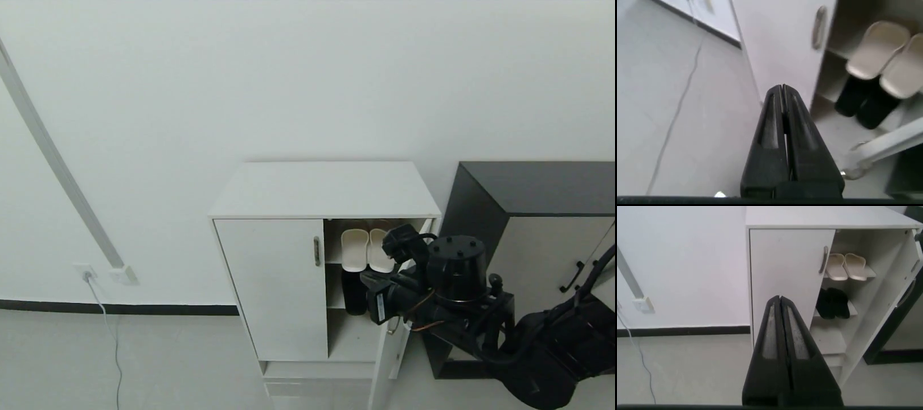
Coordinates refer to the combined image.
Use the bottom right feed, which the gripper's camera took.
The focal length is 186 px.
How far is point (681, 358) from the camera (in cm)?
112.5
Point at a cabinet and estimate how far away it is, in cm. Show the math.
Location: (789, 273)
Endpoints: (750, 296), (901, 296)
Size in the image = 901 - 750 = 151 px
Actual size: about 53.5 cm
Depth = focal length * actual size / size in the image = 186 * 53.5 / 151 = 65.9 cm
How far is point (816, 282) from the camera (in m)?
0.670
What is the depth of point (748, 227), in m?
0.490
